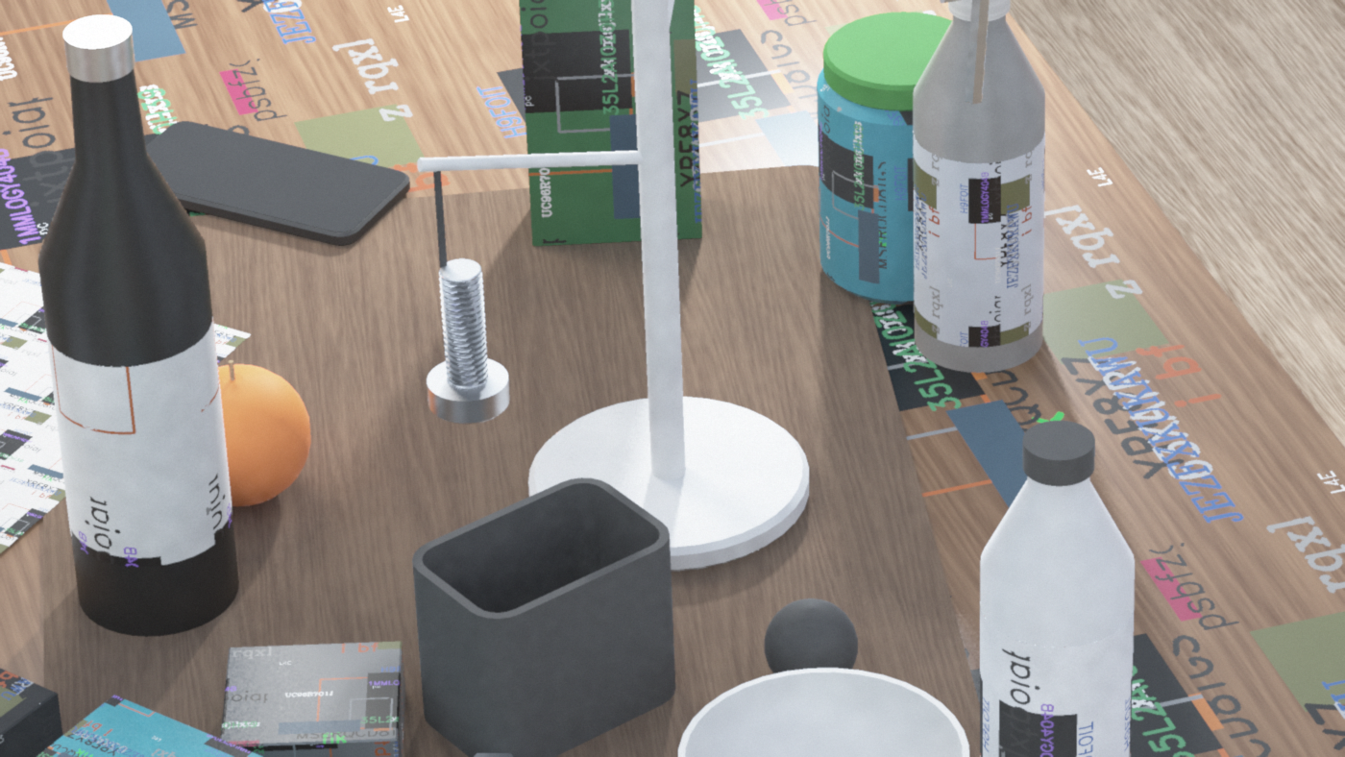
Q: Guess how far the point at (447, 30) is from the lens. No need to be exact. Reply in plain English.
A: The estimated depth of the point at (447, 30) from the camera is 9 feet.
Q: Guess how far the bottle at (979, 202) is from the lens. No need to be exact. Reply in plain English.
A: The estimated depth of the bottle at (979, 202) from the camera is 8 feet.
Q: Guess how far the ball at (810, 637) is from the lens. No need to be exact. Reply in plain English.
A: The estimated depth of the ball at (810, 637) from the camera is 7 feet.
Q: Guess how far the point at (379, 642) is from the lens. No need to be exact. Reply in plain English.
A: The estimated depth of the point at (379, 642) from the camera is 7 feet.
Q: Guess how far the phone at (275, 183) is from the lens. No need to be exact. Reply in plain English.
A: The estimated depth of the phone at (275, 183) from the camera is 9 feet.
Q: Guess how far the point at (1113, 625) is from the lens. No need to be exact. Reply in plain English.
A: The estimated depth of the point at (1113, 625) from the camera is 7 feet.
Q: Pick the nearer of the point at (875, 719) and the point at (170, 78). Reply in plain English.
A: Of the point at (875, 719) and the point at (170, 78), the one in front from the camera's view is the point at (875, 719).
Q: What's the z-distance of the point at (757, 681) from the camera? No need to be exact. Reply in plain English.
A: The distance from the camera to the point at (757, 681) comes out to 7 feet.
